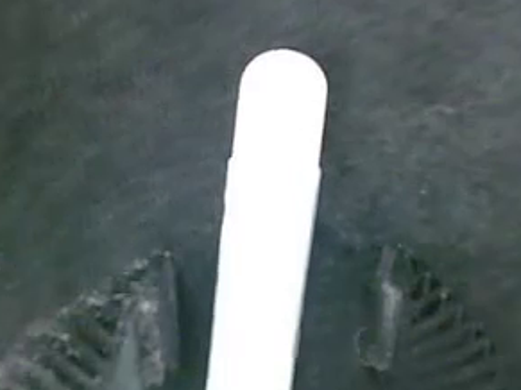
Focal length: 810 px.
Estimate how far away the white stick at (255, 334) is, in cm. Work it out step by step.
Physical size ≈ 1.3 cm
Edges: (212, 330), (299, 338)
Size in pixels = √((299 - 212)² + (338 - 330)²) = 87 px
Depth = focal length × physical size / size in pixels = 810 × 1.3 / 87 = 12.1 cm
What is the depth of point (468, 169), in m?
0.120
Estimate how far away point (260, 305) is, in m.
0.115
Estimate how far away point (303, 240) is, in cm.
11.7
